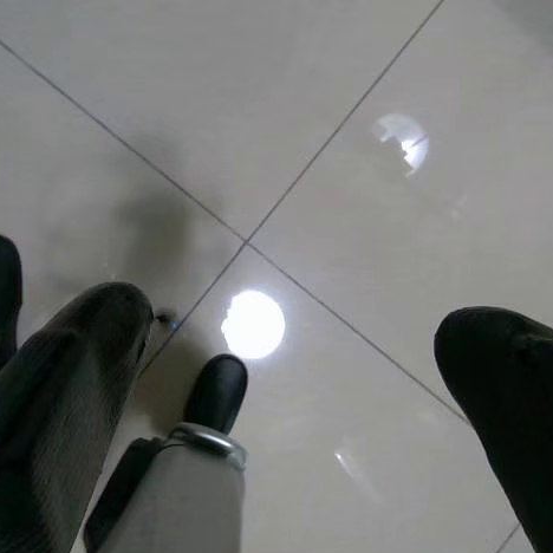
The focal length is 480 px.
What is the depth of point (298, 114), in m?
0.642
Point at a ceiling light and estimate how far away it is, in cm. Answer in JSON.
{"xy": [254, 324], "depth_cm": 66.2}
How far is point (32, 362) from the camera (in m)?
0.066
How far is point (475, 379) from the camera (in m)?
0.088
